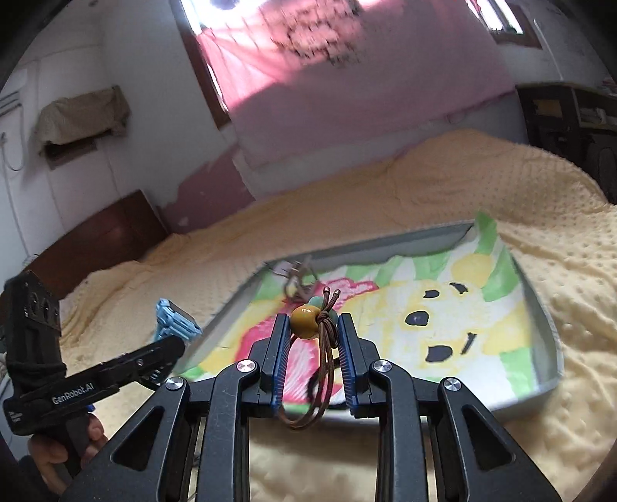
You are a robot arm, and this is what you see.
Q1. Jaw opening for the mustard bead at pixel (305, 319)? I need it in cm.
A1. 1.5 centimeters

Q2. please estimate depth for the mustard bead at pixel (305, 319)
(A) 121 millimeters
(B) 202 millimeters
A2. A

